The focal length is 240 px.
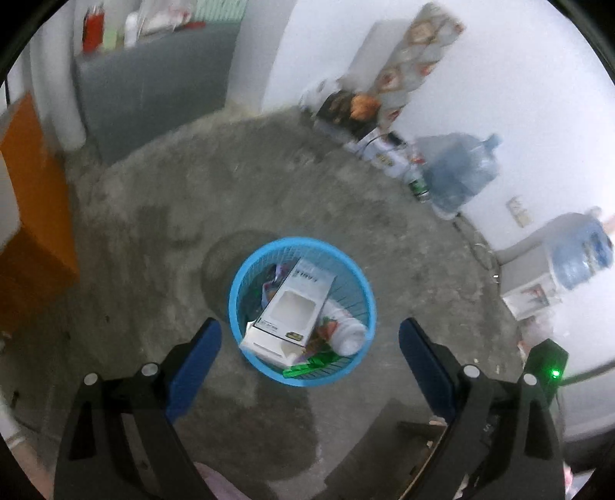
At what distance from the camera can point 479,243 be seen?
108.8cm

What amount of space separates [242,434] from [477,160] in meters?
1.25

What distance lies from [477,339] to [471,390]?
1.03 meters

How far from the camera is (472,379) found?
6.0 cm

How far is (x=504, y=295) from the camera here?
945 mm

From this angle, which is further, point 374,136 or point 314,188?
point 374,136

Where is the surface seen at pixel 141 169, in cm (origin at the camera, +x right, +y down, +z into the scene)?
(-54.8, -28.9, 59.7)

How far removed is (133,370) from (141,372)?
50.5 centimetres

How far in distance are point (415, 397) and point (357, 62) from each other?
160.1 centimetres

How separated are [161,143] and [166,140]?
0.071 ft

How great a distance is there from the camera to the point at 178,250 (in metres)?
0.54

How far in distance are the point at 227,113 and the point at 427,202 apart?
1016 mm

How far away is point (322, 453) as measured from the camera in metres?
0.44

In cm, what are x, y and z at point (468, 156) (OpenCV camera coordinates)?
(70.8, -43.6, 78.2)

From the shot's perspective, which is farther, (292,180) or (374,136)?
(374,136)

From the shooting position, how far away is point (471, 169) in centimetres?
79.5

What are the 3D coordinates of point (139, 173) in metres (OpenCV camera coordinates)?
(-0.544, -0.269, 0.589)

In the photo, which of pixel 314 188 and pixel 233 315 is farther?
pixel 314 188

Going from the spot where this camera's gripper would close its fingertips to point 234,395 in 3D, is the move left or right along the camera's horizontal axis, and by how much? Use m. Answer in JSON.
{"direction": "left", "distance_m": 0.163}

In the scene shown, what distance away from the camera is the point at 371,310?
406 mm

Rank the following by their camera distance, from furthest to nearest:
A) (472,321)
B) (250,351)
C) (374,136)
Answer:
(374,136), (472,321), (250,351)

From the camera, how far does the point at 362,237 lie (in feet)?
2.52

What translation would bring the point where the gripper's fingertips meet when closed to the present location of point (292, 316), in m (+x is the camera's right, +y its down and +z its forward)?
(-0.024, 0.062, 0.244)

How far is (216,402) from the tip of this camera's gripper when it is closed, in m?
0.46

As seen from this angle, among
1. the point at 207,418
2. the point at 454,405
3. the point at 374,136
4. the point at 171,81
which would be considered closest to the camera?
the point at 454,405

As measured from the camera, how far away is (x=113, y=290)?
433 millimetres

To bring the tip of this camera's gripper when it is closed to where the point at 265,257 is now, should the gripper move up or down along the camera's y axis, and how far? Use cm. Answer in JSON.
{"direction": "up", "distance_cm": 3.4}
